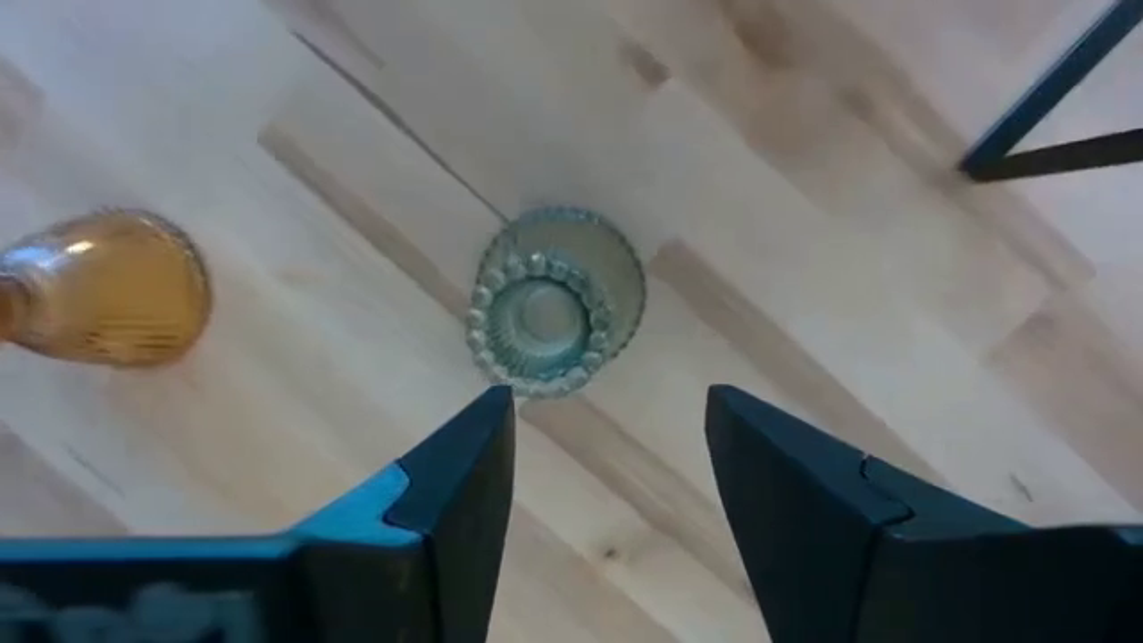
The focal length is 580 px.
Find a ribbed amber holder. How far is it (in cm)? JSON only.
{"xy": [104, 286], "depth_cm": 21.0}
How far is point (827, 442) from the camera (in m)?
0.080
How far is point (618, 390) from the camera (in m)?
0.244
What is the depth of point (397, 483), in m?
0.068
